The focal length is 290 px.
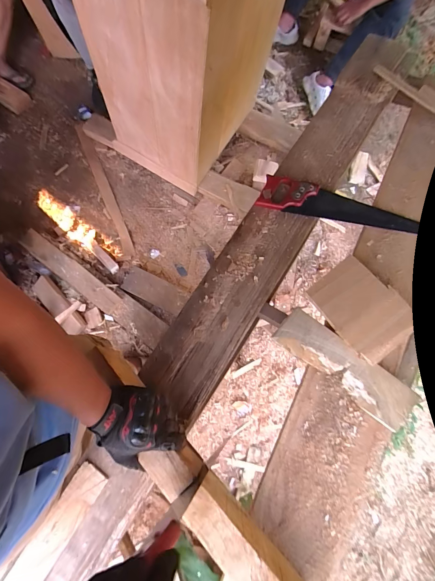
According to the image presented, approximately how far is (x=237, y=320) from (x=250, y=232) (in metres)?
0.220

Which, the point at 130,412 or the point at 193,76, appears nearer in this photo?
the point at 130,412

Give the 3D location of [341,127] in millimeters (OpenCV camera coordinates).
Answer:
(339, -444, 793)

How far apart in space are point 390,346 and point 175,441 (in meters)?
0.452

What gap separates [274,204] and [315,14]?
1656 mm

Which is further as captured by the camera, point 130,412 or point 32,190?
point 32,190

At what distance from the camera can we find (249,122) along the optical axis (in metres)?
1.513

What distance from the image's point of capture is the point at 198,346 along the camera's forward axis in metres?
0.650

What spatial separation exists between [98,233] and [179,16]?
97.8cm

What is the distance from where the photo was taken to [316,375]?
61.7 cm

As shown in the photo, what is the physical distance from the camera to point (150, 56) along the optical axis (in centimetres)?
86.2

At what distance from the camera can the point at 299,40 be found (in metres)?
1.641

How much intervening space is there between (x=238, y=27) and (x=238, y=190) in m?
0.615

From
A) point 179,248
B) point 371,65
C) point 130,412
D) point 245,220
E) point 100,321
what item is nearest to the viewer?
point 130,412

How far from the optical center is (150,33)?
79.5 cm

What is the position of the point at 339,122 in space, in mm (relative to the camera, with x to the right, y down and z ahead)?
(334, -461, 798)

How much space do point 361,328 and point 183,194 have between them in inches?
45.32

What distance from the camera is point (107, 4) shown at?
78.7cm

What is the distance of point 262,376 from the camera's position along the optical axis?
1.314m

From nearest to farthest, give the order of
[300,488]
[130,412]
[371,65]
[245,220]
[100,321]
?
[130,412] → [300,488] → [245,220] → [371,65] → [100,321]

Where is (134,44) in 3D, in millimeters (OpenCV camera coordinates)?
(-242, -720, 853)

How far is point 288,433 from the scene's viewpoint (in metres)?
0.594

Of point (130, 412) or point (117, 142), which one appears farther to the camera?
point (117, 142)
